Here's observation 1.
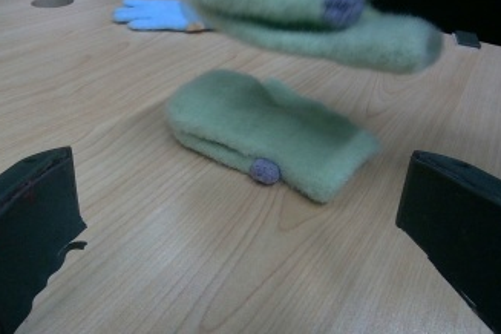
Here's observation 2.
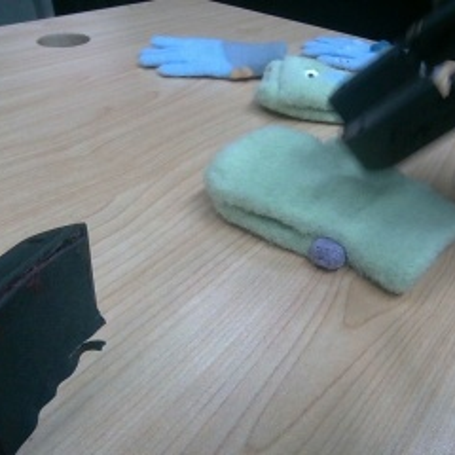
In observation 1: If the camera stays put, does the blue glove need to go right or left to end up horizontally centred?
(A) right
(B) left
A
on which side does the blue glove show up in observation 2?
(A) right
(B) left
A
